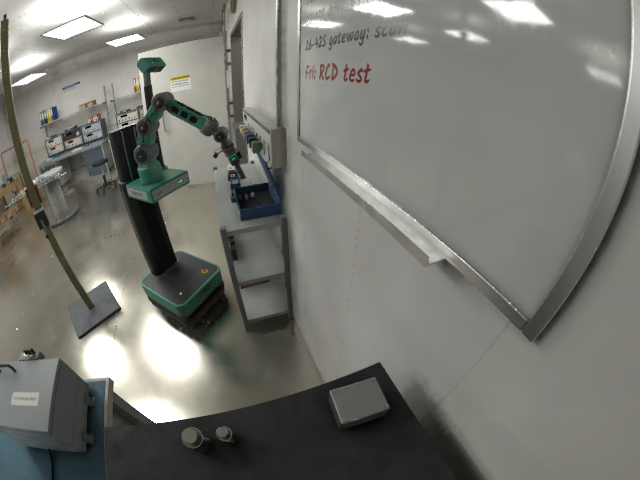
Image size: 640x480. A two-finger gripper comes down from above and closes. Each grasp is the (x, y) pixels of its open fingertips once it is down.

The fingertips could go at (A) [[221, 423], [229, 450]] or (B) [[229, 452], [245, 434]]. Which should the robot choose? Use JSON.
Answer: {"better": "A", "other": "slips"}

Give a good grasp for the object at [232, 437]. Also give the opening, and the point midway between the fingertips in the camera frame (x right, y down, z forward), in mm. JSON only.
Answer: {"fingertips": [[219, 446], [236, 427]], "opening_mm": 49, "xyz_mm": [-158, 337, 350]}

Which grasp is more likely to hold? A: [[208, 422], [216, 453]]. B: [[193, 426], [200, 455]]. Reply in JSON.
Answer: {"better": "B", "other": "slips"}

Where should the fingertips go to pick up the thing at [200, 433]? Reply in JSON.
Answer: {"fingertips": [[188, 454], [205, 428]]}

